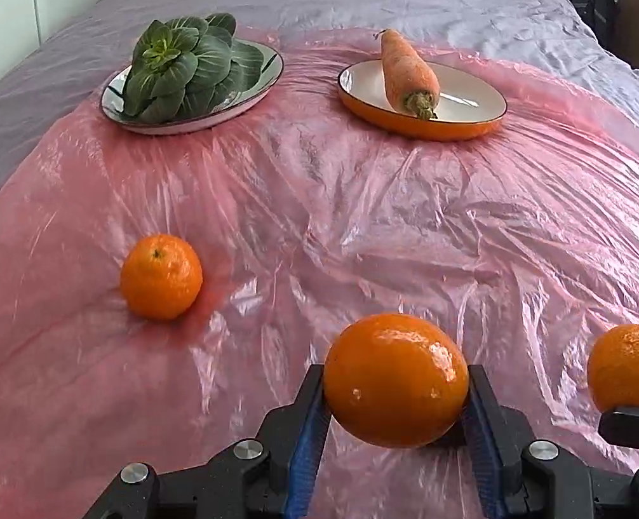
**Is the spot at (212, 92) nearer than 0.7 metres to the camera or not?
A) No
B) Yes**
B

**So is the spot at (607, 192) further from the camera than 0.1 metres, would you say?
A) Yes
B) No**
A

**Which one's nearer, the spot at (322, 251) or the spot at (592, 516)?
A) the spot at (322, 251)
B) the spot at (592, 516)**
B

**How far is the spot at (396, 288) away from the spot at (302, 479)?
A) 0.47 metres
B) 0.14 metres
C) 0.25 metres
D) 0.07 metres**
B

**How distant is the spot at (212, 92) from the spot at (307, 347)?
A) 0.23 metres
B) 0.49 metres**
A

